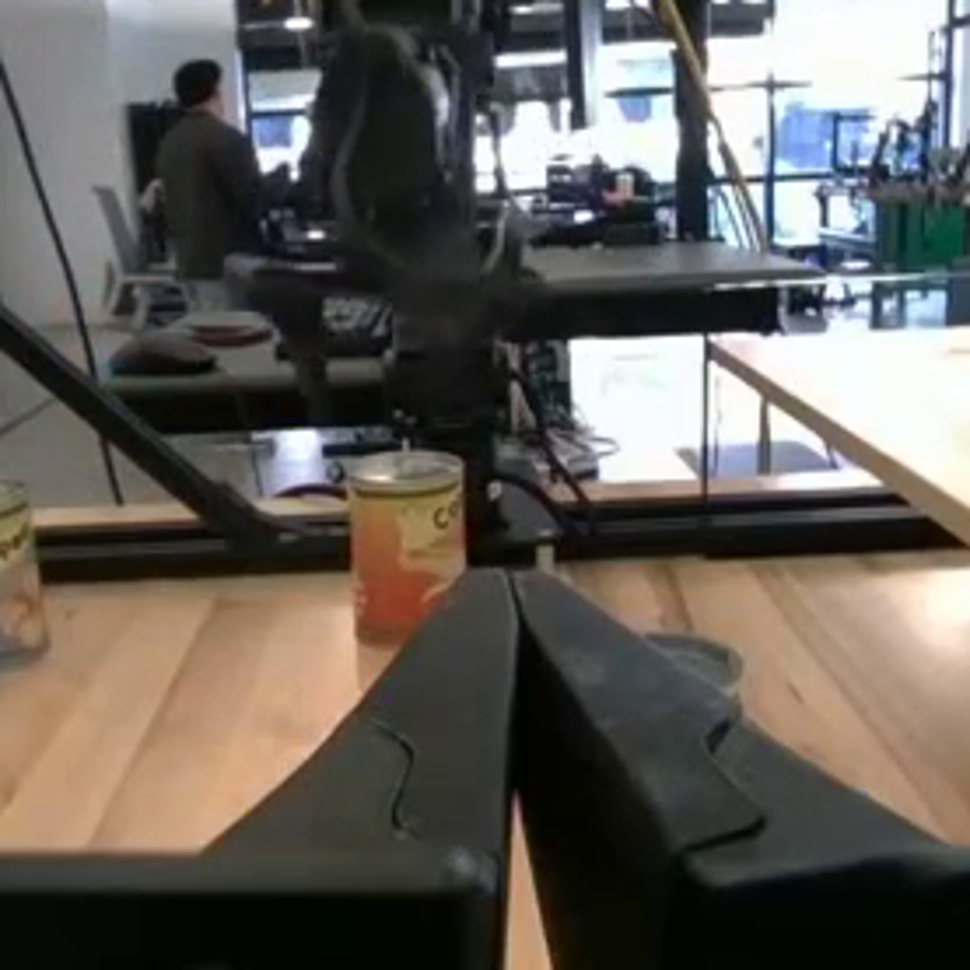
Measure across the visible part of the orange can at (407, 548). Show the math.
Real span ≈ 6.1 cm
Edges: (351, 548), (463, 548)
Span in the image = 463 - 351 = 112 px
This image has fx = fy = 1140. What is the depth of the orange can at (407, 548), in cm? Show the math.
Distance from the camera = focal length × real span / span in the image = 1140 × 6.1 / 112 = 62.1 cm
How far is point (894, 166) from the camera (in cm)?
489.8
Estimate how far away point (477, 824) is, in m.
0.06
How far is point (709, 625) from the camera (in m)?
0.65
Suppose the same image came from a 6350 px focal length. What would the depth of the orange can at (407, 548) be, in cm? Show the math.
Distance from the camera = focal length × real span / span in the image = 6350 × 6.1 / 112 = 345.8 cm
